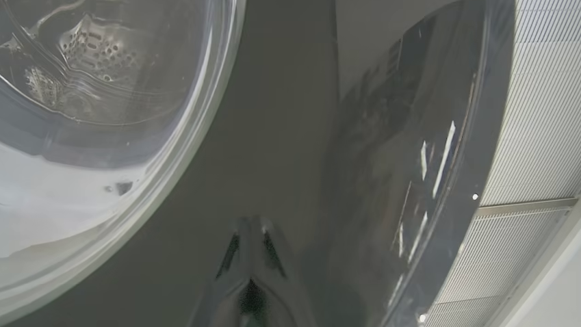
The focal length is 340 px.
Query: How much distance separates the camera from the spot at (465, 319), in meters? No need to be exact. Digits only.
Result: 2.4
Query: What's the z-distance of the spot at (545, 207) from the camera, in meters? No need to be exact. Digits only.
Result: 1.9
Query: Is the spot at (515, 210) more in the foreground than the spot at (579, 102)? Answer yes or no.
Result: no
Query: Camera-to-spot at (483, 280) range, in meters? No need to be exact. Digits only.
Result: 2.2
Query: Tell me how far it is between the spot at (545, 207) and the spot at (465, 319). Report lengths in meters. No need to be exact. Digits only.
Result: 1.0
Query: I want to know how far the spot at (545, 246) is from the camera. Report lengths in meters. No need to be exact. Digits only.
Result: 2.1
